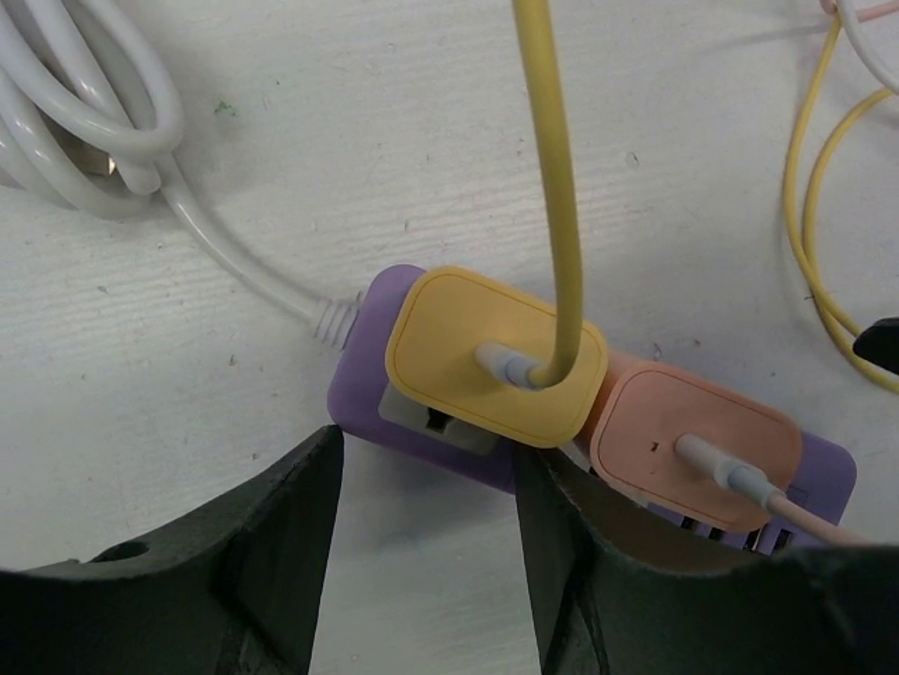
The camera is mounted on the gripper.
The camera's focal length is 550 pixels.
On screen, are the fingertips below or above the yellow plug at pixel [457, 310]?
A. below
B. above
A
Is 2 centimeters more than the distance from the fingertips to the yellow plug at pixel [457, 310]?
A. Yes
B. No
B
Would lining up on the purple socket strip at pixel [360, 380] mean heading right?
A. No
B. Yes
A
